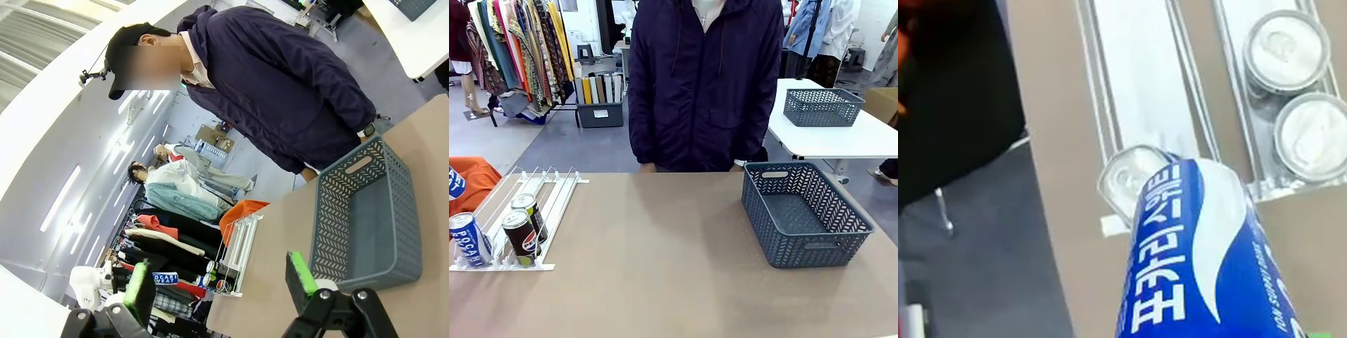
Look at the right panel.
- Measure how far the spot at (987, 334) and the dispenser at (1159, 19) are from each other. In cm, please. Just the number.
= 125.7
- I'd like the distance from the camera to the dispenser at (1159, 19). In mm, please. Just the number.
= 504
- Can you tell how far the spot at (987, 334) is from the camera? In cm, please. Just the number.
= 151.9
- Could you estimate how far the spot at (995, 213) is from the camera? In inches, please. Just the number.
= 60.8
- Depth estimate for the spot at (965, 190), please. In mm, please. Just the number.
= 1575
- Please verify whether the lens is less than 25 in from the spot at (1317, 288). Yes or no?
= yes
